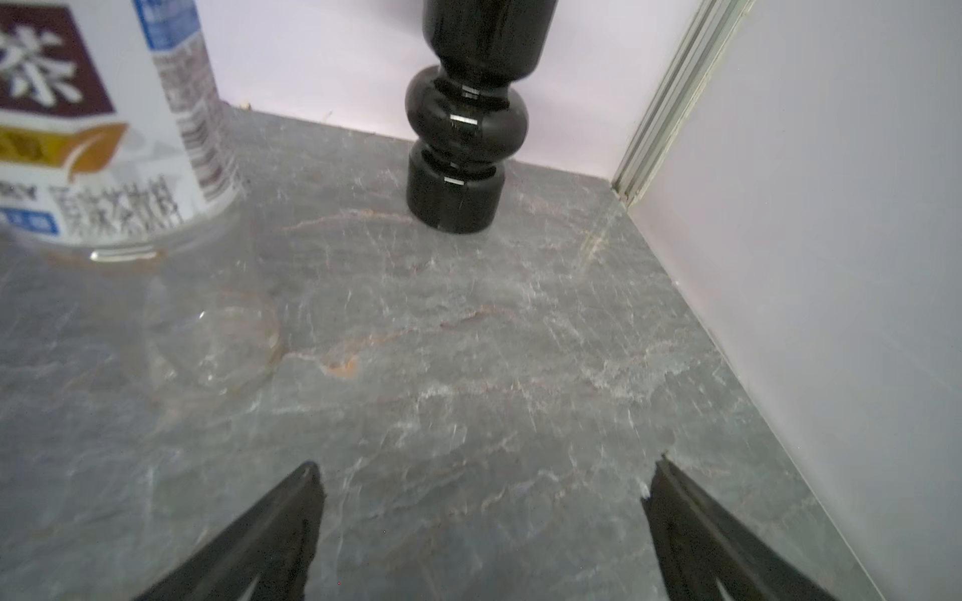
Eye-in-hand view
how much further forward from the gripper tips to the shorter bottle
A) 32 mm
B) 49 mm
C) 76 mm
A
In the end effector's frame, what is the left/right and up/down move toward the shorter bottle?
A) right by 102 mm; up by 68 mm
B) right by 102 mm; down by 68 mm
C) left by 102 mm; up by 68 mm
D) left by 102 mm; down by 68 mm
C
